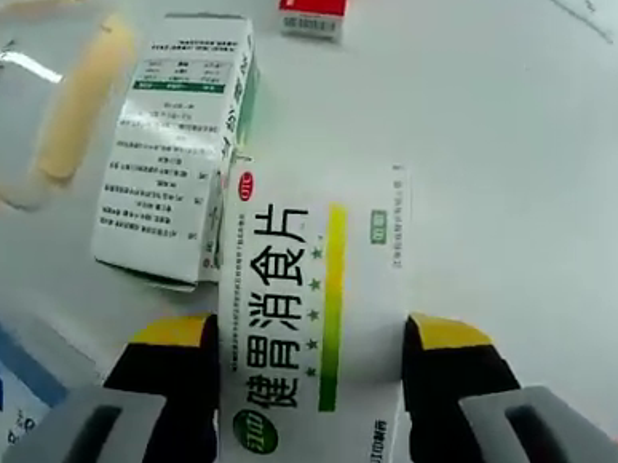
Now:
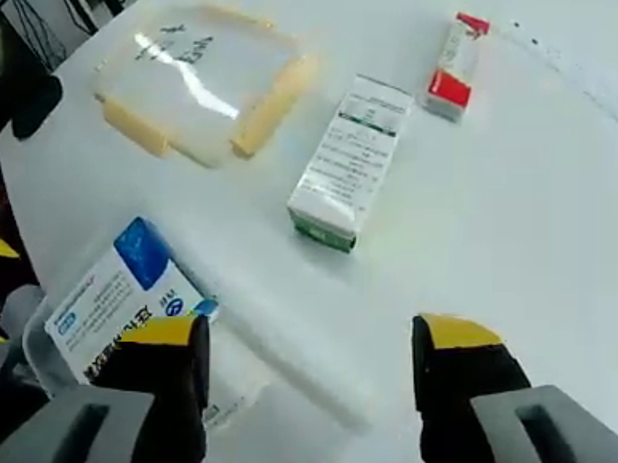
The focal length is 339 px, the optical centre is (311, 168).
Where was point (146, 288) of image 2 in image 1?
[0, 408]
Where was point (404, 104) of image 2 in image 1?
[236, 35]
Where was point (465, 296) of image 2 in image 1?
[415, 296]
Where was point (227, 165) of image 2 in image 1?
[47, 200]
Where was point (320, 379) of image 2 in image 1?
hidden
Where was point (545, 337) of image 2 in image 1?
[542, 309]
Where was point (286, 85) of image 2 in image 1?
[93, 67]
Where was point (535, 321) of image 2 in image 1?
[524, 294]
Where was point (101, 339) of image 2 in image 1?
out of view
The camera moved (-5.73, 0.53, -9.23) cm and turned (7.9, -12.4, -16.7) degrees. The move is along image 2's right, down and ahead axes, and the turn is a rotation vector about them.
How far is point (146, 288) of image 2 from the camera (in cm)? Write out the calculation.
In image 1: (0, 408)
Lens distortion: too large to triangulate
Depth by eye ≈ 18.9 cm
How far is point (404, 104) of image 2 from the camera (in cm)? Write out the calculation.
In image 1: (236, 35)
Lens distortion: too large to triangulate
Depth by eye ≈ 24.6 cm
